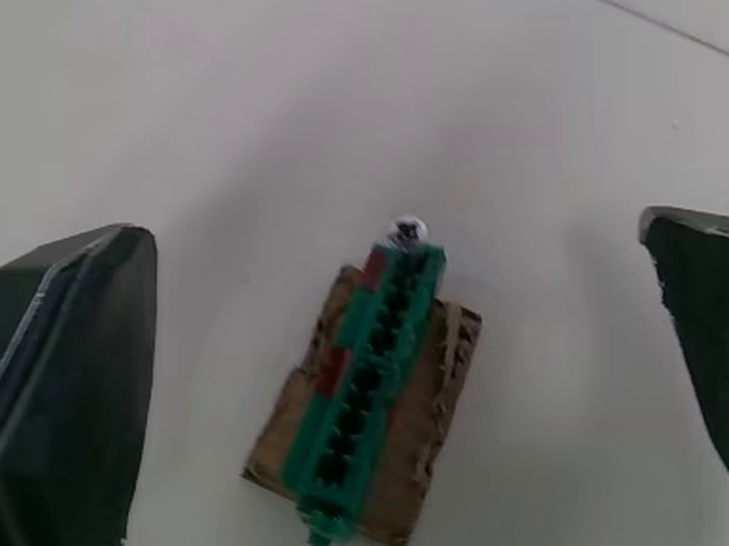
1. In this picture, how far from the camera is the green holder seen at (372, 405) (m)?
0.113 m.
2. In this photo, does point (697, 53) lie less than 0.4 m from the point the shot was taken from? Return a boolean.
True
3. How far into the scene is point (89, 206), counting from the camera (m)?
0.137 m.
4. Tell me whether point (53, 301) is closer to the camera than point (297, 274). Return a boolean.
True
